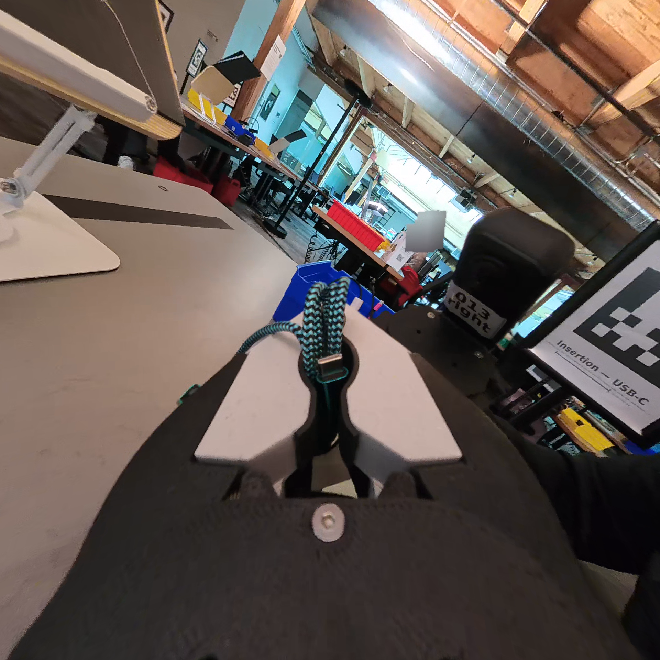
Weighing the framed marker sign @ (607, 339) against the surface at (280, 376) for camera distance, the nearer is the surface at (280, 376).
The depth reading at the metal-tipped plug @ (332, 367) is 10 cm.
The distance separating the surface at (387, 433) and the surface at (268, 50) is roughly 504 cm.
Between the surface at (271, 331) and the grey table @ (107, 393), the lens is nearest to the surface at (271, 331).
